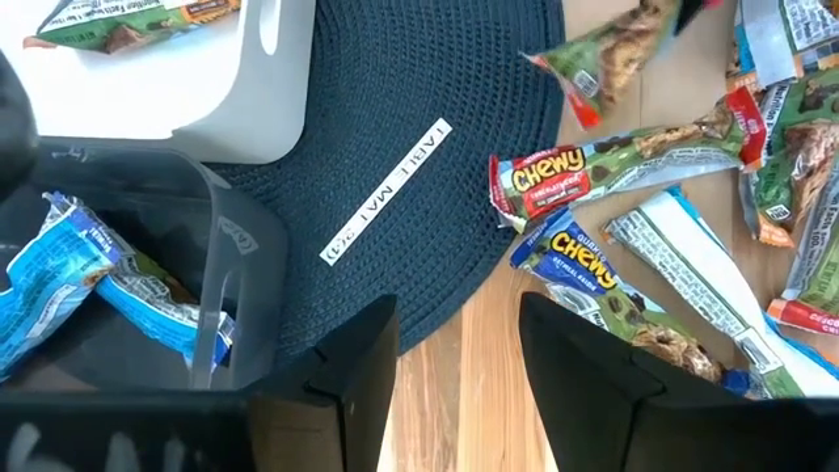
claw alignment to the thin white label: 0.03 metres to the left, 0.00 metres up
forward gap from the fingertips along the gripper's axis to the thin white label: 0.12 metres
